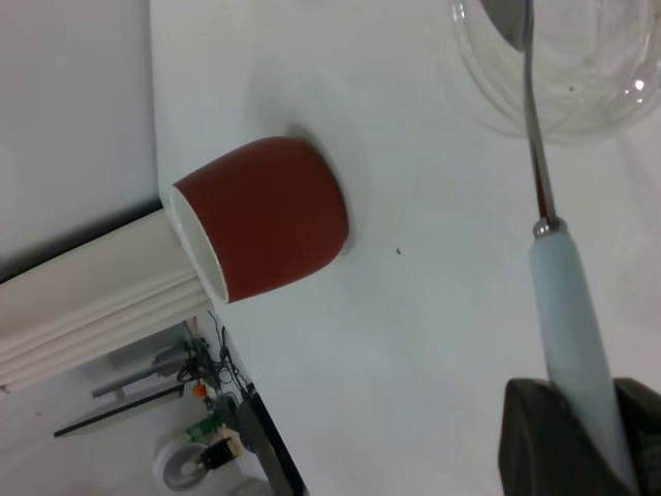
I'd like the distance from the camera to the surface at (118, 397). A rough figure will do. about 195 centimetres
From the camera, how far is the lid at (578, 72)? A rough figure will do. about 20 centimetres
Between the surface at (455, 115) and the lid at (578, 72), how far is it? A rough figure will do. about 7 centimetres
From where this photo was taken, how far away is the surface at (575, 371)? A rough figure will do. about 12 centimetres
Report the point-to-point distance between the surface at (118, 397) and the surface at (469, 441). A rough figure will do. about 176 centimetres
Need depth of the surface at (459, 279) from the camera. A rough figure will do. about 31 centimetres
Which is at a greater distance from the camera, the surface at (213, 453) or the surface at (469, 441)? the surface at (213, 453)
